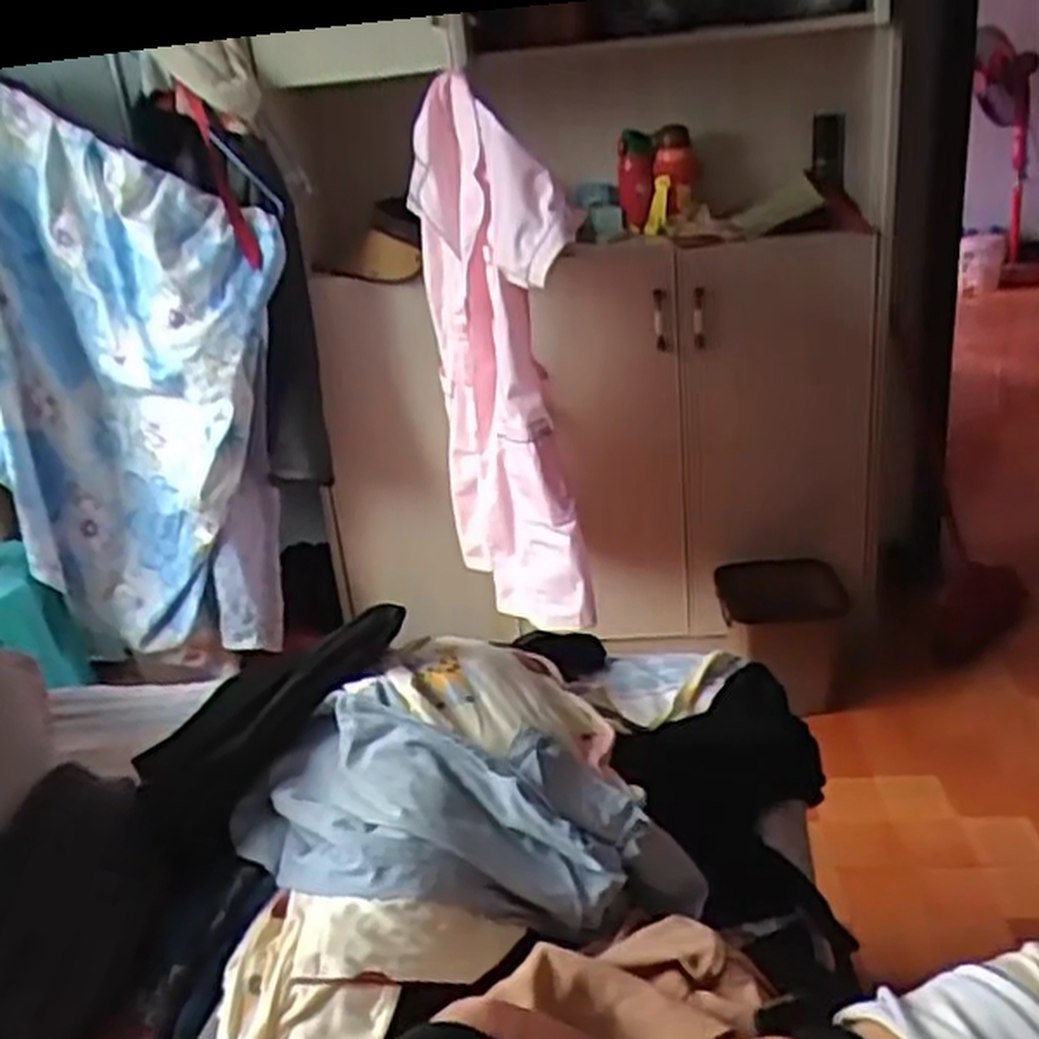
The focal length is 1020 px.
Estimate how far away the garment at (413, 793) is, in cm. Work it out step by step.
Opposite edges: (272, 764), (626, 886)
Actual span ≈ 30.5 cm
Apparent span = sqrt((626 - 272)^2 + (886 - 764)^2) = 374 px
Depth = focal length * actual span / apparent span = 1020 * 30.5 / 374 = 83.2 cm
